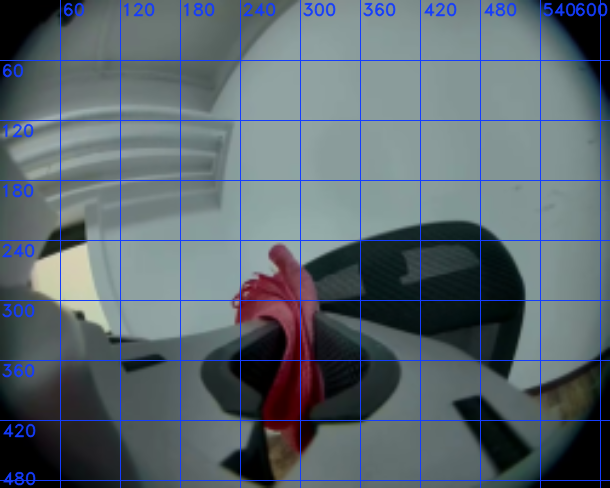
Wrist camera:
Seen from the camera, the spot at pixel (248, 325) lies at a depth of 8.0 cm.
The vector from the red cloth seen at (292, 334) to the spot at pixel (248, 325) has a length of 3.2 cm.
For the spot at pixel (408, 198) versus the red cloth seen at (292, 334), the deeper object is the spot at pixel (408, 198).
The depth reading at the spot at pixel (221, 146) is 94.4 cm.
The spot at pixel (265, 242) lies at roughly 84.8 cm from the camera.
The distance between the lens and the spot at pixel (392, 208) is 41.6 cm.
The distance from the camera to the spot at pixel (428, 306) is 16.2 cm.
